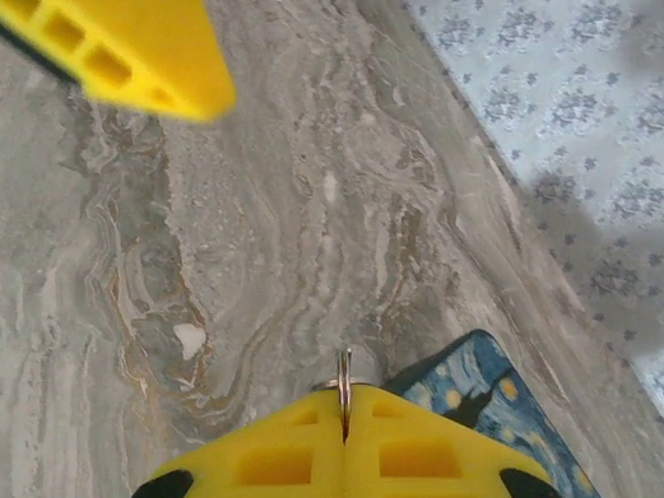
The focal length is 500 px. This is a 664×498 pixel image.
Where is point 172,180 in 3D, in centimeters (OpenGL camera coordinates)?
(-10.9, 4.8, -34.2)

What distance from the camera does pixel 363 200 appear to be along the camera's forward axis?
431mm

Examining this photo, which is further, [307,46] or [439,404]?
[307,46]

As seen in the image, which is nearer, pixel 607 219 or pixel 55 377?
pixel 55 377

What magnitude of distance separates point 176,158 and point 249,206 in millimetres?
61

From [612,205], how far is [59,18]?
533mm

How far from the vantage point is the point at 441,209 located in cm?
48.2

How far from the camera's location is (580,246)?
1.778ft

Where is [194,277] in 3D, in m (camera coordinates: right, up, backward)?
(-0.087, -0.018, -0.318)

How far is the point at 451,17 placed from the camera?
60.9 centimetres

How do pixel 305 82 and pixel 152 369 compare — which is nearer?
pixel 152 369

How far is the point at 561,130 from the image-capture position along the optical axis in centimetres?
53.4

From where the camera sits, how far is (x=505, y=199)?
1.802 ft

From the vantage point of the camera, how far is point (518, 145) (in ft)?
1.886

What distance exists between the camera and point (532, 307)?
482 mm

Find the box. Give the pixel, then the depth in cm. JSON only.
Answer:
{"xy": [504, 405], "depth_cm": 29.7}

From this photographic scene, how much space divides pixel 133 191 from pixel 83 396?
13.1cm

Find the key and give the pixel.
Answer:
(344, 369)

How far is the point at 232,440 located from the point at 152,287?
0.245m
